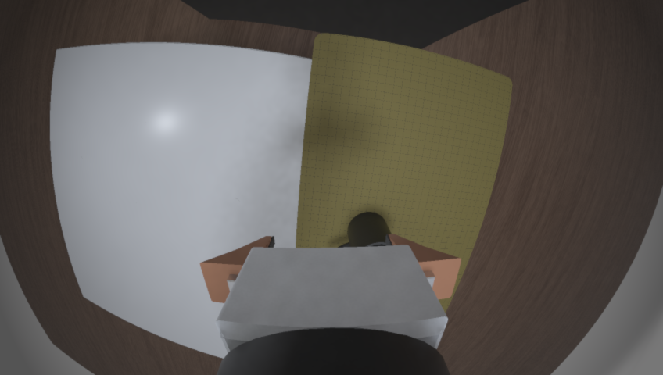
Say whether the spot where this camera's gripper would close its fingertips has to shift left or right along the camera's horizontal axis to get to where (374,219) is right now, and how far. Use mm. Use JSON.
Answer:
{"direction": "right", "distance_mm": 64}

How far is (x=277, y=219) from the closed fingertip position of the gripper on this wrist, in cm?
25.8

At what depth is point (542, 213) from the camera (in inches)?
52.49

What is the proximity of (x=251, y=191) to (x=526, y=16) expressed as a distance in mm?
1679

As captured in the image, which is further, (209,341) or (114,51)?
(209,341)

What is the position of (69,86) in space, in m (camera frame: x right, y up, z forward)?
(-0.551, 0.213, 0.306)

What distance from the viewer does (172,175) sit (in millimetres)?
378

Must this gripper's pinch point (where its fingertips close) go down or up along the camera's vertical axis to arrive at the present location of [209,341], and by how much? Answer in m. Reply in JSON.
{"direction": "down", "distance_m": 0.352}

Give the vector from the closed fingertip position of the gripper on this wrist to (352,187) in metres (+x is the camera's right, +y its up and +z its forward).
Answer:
(0.032, 0.033, 0.227)

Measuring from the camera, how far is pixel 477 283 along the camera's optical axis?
1.484 meters

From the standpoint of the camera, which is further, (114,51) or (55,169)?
(55,169)

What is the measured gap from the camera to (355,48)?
1.065 feet

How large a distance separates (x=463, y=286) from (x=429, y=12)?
1.597 metres

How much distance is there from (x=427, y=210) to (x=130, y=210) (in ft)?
1.810

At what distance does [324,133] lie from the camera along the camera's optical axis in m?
0.363

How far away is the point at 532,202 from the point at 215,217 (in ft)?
5.721

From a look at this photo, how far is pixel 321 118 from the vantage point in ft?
1.168

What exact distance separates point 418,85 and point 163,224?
0.498 m

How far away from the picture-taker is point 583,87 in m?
1.052

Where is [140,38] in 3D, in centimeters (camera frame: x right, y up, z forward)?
(-102.5, 79.9, 94.7)

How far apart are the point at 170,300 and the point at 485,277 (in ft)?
5.844

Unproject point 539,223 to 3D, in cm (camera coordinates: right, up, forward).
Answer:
(142.6, -24.4, 135.5)

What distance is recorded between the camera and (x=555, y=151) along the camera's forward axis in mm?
1198

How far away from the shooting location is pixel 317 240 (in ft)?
1.370
